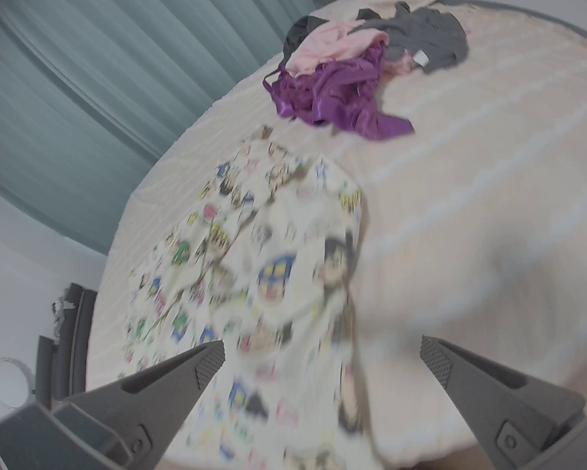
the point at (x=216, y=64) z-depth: 111.5 cm
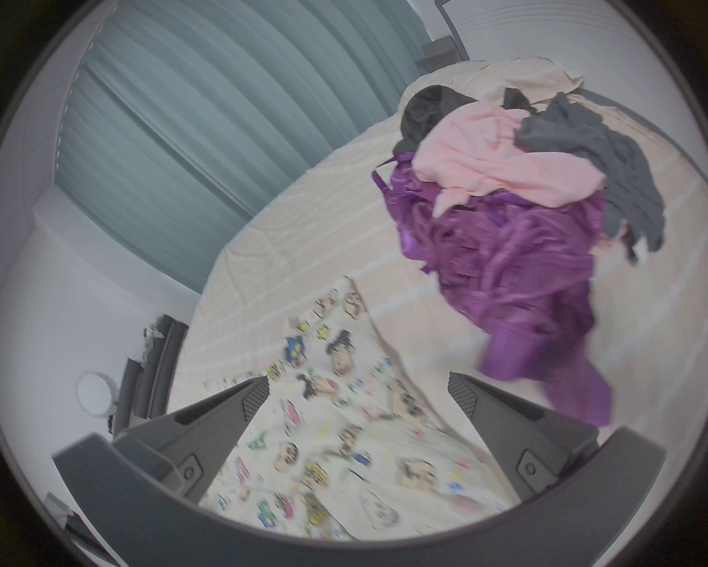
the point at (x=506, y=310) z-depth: 11.7 cm
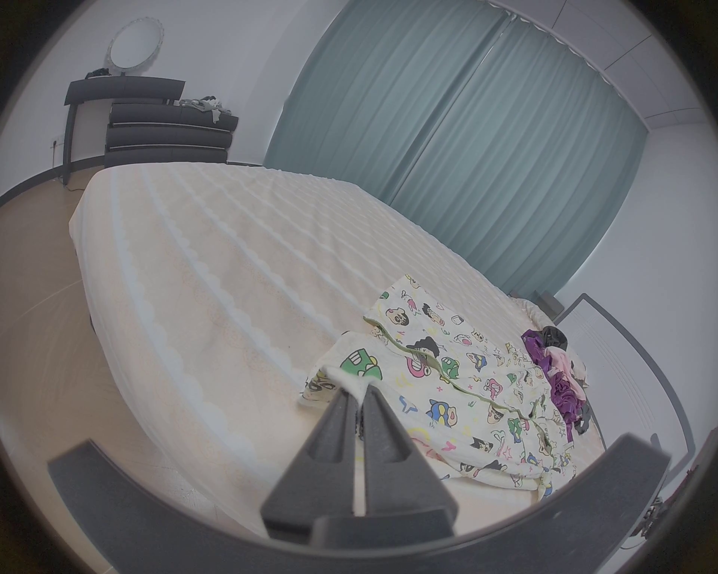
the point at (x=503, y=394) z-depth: 27.6 cm
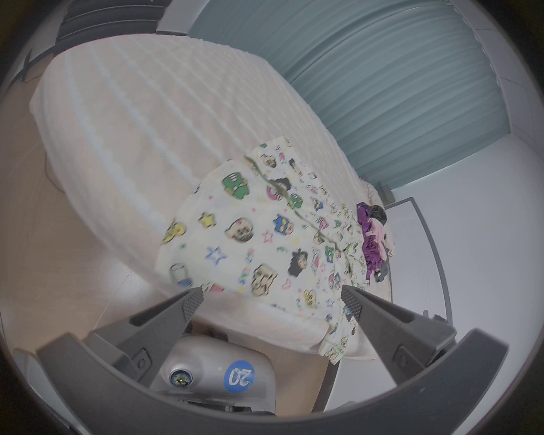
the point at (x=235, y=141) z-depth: 28.8 cm
